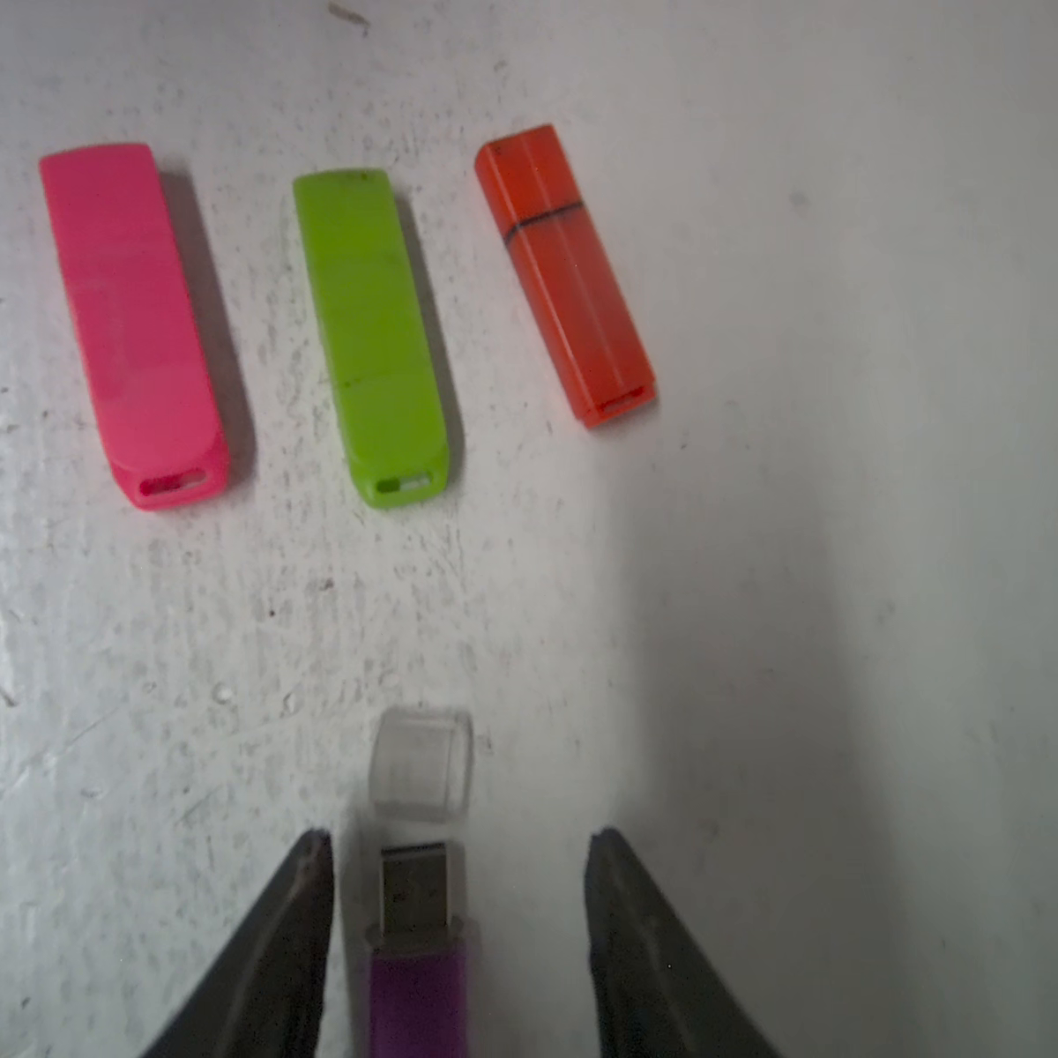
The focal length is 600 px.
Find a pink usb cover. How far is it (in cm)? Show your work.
Pixel: (145, 365)
Endpoints: (90, 147), (179, 504)
Apparent size = sqrt((179 - 90)^2 + (504 - 147)^2) = 368 px
True size ≈ 5.8 cm
Distance = focal length * true size / apparent size = 600 * 5.8 / 368 = 9.5 cm
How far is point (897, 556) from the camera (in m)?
0.138
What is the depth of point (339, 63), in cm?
11.9
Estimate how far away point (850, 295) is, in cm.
14.2
